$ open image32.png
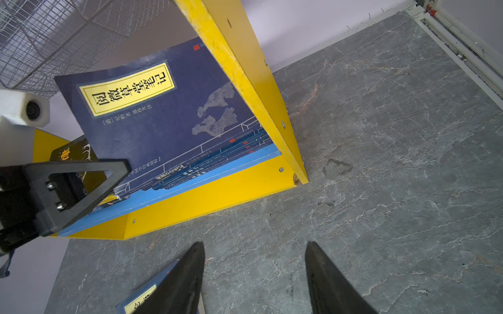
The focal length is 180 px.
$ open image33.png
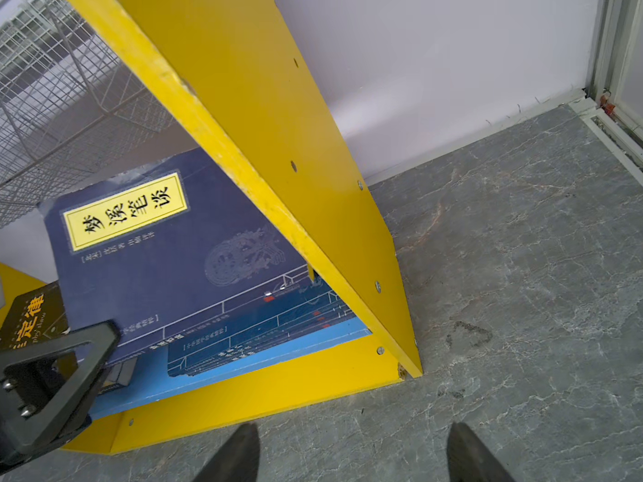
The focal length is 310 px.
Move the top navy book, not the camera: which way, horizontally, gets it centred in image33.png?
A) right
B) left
A

